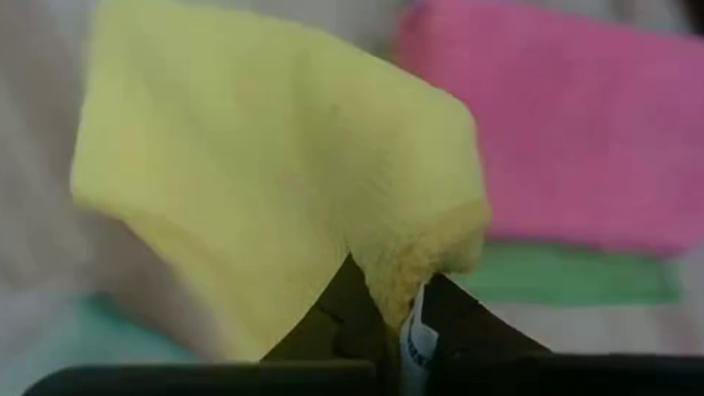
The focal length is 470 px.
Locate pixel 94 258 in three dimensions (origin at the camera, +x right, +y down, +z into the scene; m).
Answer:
(-0.130, 0.030, 0.233)

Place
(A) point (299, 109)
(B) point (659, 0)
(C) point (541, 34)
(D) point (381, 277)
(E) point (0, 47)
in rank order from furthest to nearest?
(B) point (659, 0) > (E) point (0, 47) > (C) point (541, 34) > (A) point (299, 109) > (D) point (381, 277)

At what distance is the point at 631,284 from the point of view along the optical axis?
24.0 cm

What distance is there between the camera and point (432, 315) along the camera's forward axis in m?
0.073

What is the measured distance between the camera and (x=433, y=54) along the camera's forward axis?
183 millimetres

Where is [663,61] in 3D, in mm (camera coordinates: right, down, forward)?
(133, -58, 204)

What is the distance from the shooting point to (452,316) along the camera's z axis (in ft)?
0.236

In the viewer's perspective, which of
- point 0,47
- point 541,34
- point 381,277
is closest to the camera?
point 381,277

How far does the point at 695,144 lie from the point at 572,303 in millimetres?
91

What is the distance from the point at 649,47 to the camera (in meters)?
0.202

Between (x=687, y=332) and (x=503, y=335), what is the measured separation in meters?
0.299

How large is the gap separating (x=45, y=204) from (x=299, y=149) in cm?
16.0

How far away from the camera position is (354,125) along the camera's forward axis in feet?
0.402

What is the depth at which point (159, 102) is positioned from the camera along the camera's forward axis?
0.168 metres

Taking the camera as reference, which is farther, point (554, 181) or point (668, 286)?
point (668, 286)

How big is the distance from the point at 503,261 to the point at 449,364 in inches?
7.01

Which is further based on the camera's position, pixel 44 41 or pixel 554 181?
pixel 44 41

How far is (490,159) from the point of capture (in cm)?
18.7

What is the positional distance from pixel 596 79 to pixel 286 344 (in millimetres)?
184

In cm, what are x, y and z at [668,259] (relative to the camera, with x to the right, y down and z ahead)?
(15.8, 3.1, 24.3)

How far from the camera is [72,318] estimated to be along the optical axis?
0.227 metres

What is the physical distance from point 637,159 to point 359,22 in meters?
0.145
